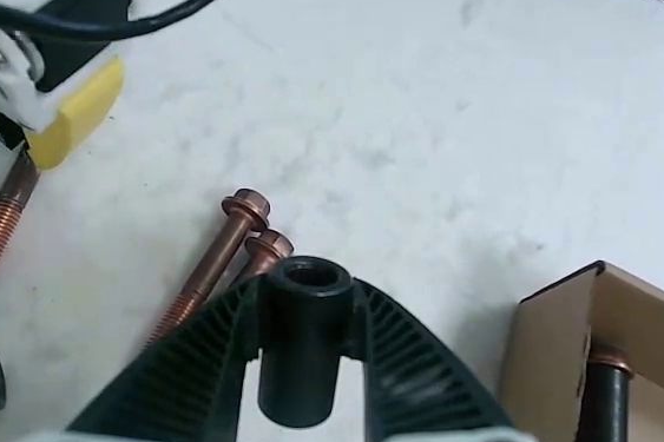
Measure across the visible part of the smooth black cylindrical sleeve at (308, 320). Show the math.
True size ≈ 4.3 cm
Edges: (302, 427), (312, 257)
Apparent size = √((312 − 302)² + (427 − 257)²) = 170 px
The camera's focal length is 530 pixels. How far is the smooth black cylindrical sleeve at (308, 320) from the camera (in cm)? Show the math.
Distance from the camera = focal length × true size / apparent size = 530 × 4.3 / 170 = 13.4 cm
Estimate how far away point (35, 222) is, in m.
0.195
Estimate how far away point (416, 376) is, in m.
0.096
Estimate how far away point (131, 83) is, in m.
0.233
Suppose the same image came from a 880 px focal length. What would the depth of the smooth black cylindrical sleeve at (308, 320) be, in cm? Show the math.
Distance from the camera = focal length × true size / apparent size = 880 × 4.3 / 170 = 22.3 cm
